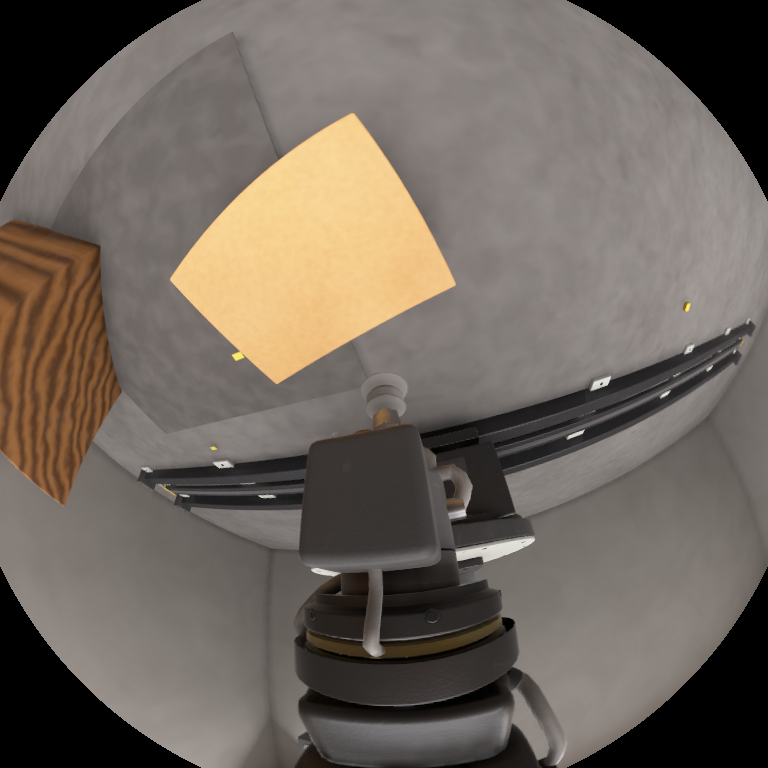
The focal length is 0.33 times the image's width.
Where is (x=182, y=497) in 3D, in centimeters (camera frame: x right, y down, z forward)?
(-82.7, 46.6, 75.0)

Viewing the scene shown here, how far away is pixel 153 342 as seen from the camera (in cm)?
29.7

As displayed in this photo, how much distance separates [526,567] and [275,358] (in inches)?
62.58

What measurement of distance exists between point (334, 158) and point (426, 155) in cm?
14.5

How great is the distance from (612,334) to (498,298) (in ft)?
0.95

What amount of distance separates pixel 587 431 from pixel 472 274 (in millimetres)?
611

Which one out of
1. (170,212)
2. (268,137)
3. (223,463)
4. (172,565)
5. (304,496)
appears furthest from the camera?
(172,565)

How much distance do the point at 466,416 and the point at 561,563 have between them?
4.444 feet

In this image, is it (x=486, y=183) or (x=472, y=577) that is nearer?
(x=486, y=183)

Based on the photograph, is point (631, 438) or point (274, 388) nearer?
point (274, 388)

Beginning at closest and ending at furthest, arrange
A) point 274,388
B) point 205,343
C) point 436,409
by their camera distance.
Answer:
point 205,343, point 274,388, point 436,409

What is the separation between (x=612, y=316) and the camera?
1.047ft

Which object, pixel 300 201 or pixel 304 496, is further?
pixel 300 201

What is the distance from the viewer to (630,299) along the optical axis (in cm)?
29.2

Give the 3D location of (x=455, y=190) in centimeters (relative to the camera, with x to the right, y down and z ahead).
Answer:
(7.6, -20.6, 21.1)

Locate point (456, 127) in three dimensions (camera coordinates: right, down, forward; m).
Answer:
(0.074, -0.260, 0.159)

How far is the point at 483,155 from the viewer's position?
180 mm

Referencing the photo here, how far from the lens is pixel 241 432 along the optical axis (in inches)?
18.56

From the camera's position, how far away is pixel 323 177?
0.378 feet

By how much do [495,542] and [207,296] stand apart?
16.12 inches

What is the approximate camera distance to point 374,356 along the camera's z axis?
14.25 inches

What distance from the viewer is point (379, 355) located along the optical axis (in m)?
0.36

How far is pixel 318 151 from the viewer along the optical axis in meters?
0.10
